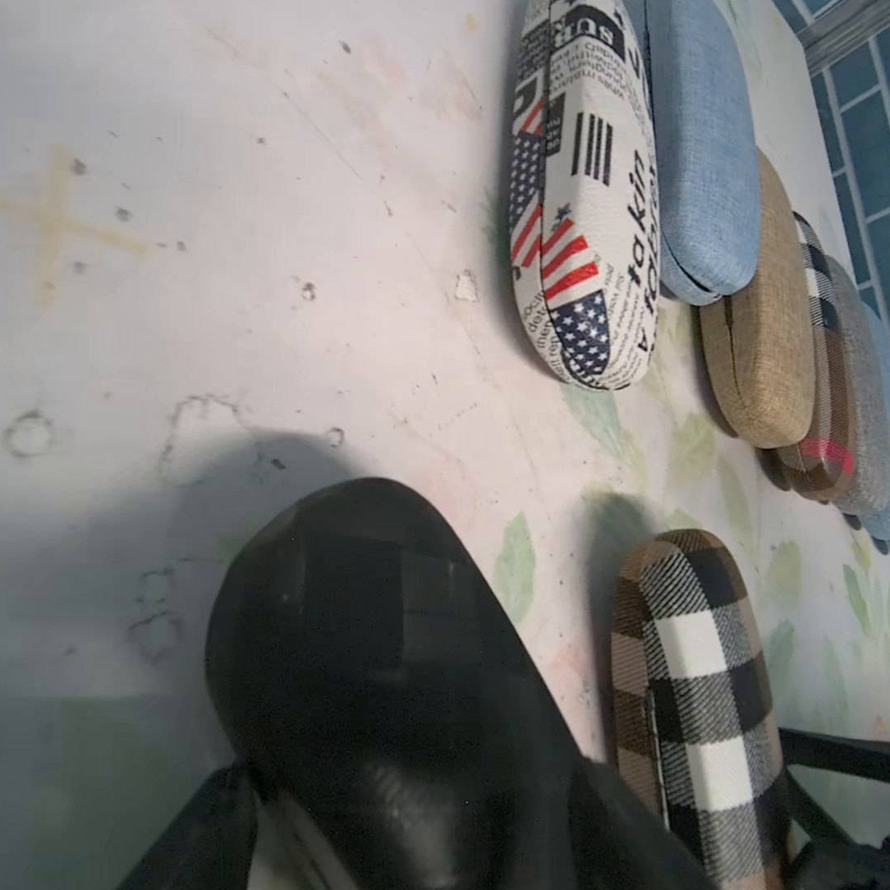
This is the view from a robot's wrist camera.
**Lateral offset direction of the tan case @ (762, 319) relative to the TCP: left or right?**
right

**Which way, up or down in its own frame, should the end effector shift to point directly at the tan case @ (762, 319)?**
It's up.

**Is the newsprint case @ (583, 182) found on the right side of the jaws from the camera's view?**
yes

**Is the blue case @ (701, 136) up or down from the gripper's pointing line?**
You'd move up.

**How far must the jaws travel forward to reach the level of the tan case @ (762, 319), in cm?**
18.7cm forward.

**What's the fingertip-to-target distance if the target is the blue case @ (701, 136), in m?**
0.256m, roughly.

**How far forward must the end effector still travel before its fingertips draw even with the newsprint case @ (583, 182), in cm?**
About 12.2cm along the axis.

